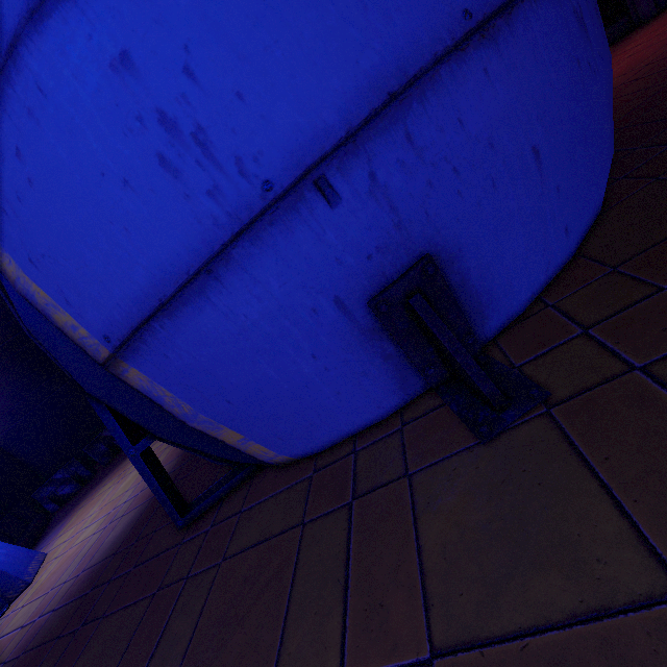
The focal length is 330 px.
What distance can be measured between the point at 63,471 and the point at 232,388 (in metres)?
12.6

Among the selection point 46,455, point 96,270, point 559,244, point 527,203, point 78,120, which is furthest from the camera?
point 46,455

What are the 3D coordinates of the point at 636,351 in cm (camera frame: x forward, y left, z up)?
(171, -155, -9)

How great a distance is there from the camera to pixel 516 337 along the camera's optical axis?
2.41 m

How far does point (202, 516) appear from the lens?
3.53 m

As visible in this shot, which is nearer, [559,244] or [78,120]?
[78,120]

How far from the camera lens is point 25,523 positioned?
927 centimetres

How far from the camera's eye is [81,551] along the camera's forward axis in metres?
5.44

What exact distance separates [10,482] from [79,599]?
1066cm

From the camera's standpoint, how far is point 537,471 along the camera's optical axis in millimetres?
1572

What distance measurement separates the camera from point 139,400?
2732 millimetres

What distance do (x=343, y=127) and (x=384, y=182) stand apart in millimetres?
342

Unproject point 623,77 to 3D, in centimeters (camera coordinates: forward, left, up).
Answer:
(581, -506, 446)

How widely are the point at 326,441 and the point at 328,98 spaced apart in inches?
94.0

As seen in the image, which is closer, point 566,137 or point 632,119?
point 566,137

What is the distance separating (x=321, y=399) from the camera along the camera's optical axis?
7.98 ft

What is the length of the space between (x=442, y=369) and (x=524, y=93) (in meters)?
1.78

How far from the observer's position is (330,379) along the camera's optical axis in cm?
231

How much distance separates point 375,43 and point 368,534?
2.63 metres

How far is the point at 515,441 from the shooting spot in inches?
69.7

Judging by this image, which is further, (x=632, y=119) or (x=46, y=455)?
(x=46, y=455)

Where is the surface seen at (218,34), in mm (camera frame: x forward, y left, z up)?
(1584, 547, 1418)

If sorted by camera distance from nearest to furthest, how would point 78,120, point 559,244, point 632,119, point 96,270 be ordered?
point 78,120 < point 96,270 < point 559,244 < point 632,119
